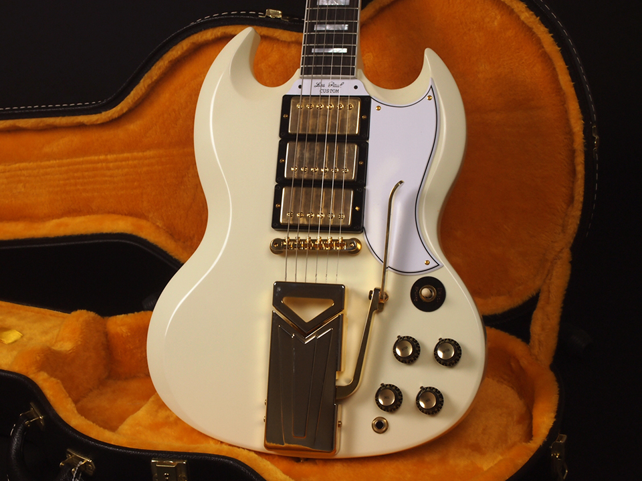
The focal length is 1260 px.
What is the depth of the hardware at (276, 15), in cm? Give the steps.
Edge pixels: (259, 15), (289, 19)
Actual size ≈ 3.2 cm
Size in the image = √((289 − 259)² + (19 − 15)²) = 30 px
Distance = focal length × actual size ÷ size in the image = 1260 × 3.2 ÷ 30 = 134.4 cm
